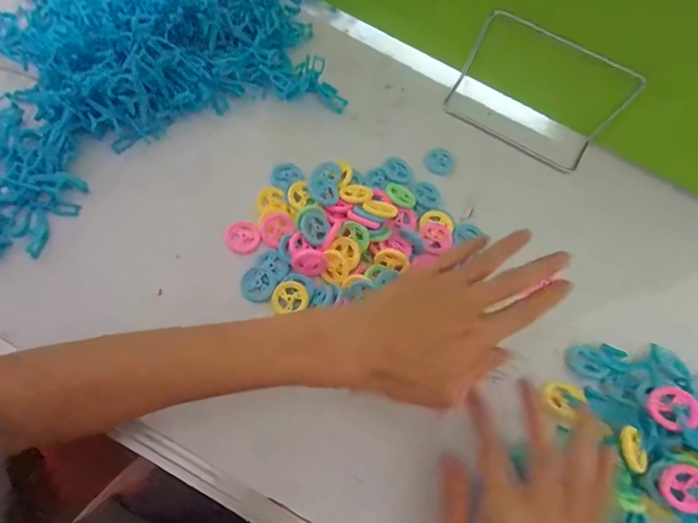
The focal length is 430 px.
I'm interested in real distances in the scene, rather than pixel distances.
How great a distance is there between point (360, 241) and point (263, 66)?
21.2cm

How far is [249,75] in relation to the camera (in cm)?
41.3

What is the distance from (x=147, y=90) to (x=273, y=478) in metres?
0.345

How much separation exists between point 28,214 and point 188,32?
0.224 metres

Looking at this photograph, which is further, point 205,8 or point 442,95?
point 442,95

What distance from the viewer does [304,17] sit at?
47.2 cm

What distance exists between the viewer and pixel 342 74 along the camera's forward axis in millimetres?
450

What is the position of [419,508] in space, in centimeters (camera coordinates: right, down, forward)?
(4.9, 17.6, 30.8)

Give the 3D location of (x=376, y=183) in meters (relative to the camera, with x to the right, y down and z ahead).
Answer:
(0.024, -0.074, 0.407)

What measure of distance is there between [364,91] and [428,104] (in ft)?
0.228

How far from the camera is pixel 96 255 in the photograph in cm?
38.4

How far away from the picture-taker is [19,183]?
0.336 metres

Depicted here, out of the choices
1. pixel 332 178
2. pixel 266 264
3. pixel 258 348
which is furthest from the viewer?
pixel 332 178

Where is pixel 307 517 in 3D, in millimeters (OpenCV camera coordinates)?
(-30, 183, 302)

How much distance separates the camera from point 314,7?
0.489 meters

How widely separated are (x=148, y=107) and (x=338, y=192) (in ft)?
0.632

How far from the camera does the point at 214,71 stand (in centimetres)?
39.6

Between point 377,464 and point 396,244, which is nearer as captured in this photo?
point 377,464

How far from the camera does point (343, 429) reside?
327mm

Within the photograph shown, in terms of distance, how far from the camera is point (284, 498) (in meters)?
0.302

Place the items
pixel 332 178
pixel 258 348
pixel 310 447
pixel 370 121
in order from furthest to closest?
1. pixel 370 121
2. pixel 332 178
3. pixel 310 447
4. pixel 258 348

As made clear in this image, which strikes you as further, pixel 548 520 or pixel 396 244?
pixel 396 244

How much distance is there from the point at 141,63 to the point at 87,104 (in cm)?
6.1
